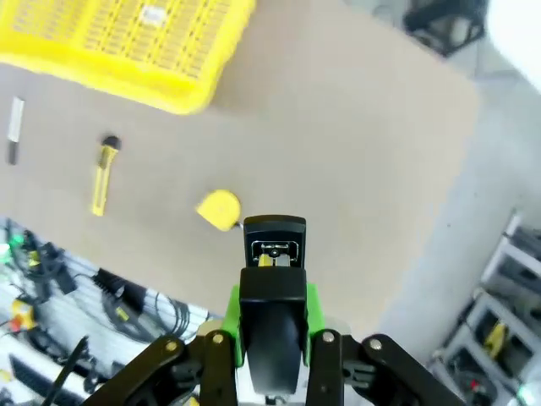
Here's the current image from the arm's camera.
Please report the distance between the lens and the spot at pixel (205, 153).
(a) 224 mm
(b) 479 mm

b

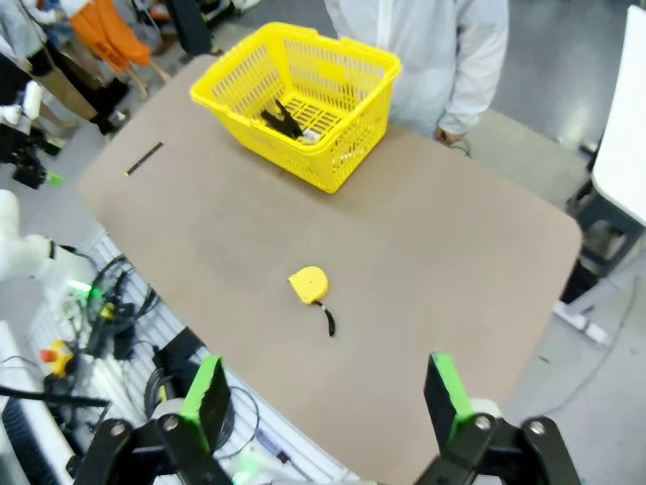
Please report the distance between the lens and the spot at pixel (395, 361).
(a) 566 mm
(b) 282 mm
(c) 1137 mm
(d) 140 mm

a

